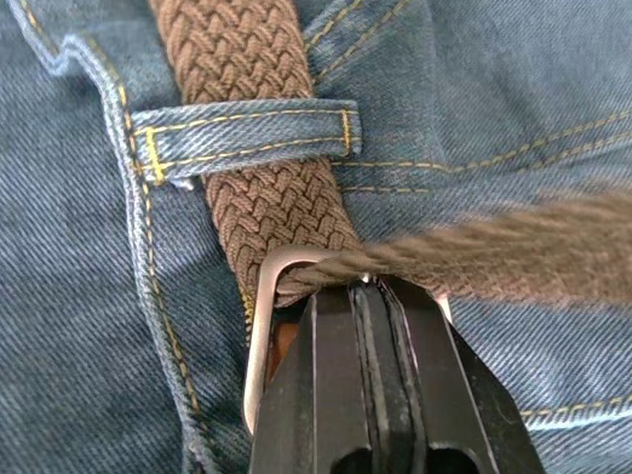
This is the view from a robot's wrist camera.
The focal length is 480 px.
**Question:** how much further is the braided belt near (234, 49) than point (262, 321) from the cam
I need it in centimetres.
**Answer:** 2.1 cm

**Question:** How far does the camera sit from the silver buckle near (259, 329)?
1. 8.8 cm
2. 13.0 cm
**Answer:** 1

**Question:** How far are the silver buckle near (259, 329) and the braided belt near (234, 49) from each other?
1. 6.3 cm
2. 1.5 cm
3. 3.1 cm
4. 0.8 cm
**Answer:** 1

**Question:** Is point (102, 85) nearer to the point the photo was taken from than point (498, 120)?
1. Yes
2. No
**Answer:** 1

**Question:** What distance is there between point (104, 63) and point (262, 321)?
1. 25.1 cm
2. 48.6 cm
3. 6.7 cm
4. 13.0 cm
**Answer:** 3

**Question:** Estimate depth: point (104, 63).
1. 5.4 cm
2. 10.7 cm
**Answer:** 2

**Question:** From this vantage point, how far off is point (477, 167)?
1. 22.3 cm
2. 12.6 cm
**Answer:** 2

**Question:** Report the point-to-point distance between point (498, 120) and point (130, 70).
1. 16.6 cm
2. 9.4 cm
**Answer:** 2

